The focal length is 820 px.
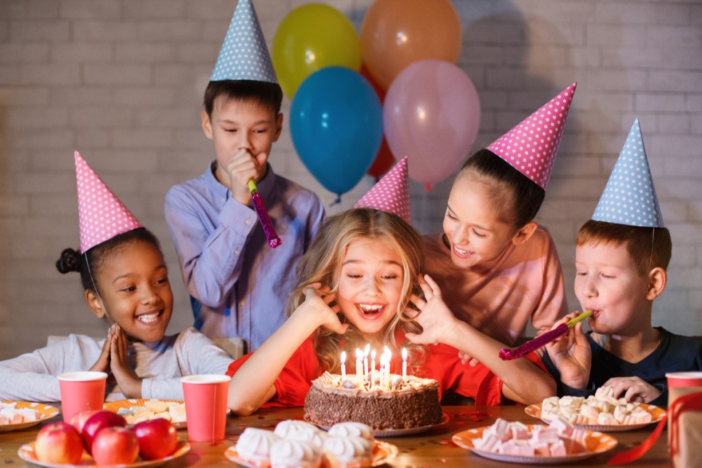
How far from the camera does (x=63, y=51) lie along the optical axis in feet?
12.6

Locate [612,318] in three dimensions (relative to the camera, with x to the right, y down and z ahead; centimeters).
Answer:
(65, 21, 204)

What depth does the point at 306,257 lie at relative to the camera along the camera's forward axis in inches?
88.2

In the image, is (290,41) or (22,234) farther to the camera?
(22,234)

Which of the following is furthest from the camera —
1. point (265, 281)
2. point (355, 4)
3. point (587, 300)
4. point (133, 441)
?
point (355, 4)

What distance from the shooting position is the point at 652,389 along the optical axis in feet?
6.24

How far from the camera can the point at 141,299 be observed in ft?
7.37

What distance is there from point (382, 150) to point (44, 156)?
1660mm

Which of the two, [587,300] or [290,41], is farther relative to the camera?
[290,41]

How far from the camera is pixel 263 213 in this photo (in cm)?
234

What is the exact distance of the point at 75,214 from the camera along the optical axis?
3.87 metres

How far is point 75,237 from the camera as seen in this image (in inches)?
152

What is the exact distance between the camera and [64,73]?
12.6ft

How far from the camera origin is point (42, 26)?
12.6ft

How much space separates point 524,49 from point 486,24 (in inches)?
8.4

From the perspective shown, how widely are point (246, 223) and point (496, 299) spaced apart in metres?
0.76

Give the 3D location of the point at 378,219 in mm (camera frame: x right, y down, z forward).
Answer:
(71, -38, 2113)

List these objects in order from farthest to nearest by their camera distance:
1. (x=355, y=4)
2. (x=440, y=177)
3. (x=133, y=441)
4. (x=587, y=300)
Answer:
(x=355, y=4) > (x=440, y=177) > (x=587, y=300) > (x=133, y=441)

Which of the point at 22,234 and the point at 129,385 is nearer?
the point at 129,385

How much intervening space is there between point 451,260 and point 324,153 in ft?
2.85

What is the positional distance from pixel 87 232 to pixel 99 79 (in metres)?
1.87

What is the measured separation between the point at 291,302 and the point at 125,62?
2136 millimetres

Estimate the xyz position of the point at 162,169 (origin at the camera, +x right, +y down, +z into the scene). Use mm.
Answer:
(-877, -299, 3832)
